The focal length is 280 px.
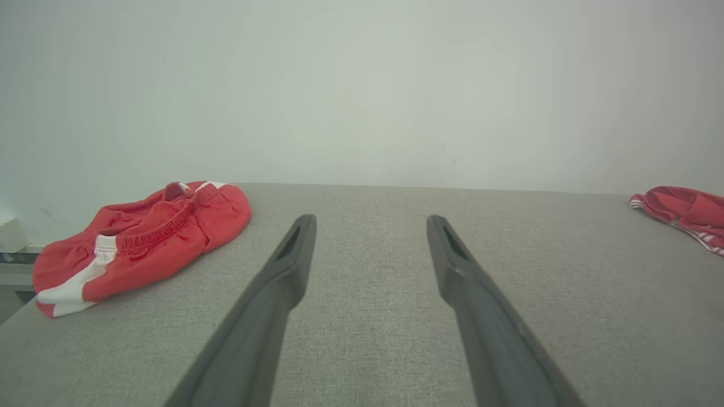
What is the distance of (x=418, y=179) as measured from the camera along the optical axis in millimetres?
689

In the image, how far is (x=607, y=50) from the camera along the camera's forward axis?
22.83 inches

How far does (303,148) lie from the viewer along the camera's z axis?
25.15 inches

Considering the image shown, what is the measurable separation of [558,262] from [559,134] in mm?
491

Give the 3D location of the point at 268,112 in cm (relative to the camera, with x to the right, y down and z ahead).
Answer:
(-20.6, -20.1, 60.0)

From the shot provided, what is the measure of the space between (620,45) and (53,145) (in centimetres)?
131.8

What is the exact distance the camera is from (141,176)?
650 mm

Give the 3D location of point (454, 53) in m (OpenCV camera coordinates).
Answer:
(0.193, -0.314, 0.567)

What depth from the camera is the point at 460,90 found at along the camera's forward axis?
0.601 meters

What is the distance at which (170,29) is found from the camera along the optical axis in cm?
51.9

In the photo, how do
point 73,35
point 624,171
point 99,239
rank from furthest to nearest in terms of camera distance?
point 624,171
point 73,35
point 99,239

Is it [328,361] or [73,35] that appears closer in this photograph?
[328,361]

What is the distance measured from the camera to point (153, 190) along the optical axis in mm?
668

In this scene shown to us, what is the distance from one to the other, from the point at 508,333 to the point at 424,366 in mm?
175

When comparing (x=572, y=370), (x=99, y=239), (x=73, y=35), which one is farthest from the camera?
(x=73, y=35)

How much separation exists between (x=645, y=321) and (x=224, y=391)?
354 mm

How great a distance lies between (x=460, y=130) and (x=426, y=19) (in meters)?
0.244

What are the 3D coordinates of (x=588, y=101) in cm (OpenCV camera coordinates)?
(52.9, -23.8, 62.7)

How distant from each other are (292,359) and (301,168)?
0.502 meters

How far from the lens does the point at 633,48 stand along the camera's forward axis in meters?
0.580

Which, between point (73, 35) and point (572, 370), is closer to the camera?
point (572, 370)

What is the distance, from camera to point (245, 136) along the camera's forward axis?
620mm
